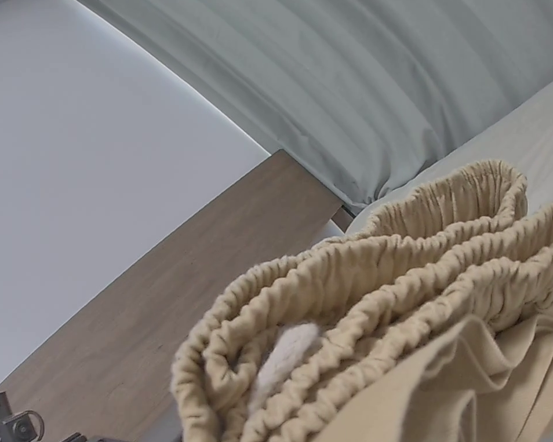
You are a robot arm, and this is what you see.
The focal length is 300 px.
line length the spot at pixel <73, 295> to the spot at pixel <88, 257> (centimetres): 14.4
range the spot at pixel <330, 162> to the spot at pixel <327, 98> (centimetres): 28.3
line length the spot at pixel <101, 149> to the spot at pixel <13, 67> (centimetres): 77.7
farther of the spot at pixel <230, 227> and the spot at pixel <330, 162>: spot at pixel <330, 162>
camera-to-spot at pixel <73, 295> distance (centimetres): 82.2
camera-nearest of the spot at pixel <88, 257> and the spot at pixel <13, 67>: spot at pixel <88, 257>
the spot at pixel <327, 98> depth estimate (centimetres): 116.2
